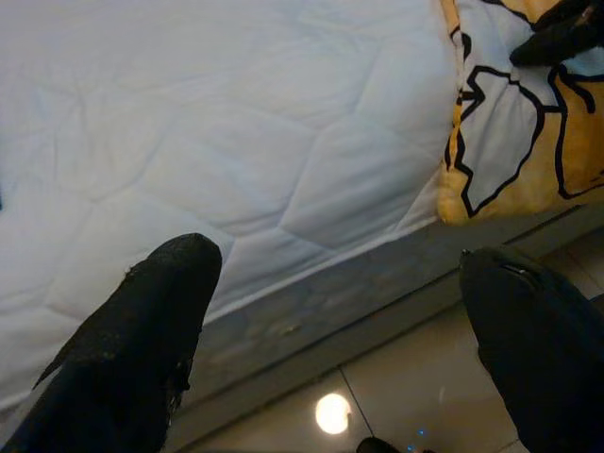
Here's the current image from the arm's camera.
- lens-to-point (579, 359) distance: 2.4 inches
- range to point (155, 418): 2.6 inches
- true distance point (19, 363) to point (155, 418): 11.9 inches
